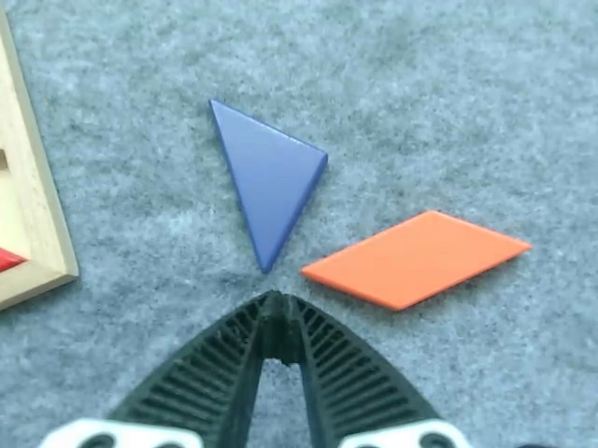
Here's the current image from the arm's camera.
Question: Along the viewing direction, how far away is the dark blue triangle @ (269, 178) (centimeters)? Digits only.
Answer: 14.3

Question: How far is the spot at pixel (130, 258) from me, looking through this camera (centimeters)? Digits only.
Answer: 14.6

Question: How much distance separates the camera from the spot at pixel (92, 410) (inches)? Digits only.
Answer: 5.4

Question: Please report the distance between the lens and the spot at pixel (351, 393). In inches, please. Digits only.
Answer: 3.4

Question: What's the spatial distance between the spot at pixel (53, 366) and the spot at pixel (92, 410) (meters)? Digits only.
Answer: 0.020

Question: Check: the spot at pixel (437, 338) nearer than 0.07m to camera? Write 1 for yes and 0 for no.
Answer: 0

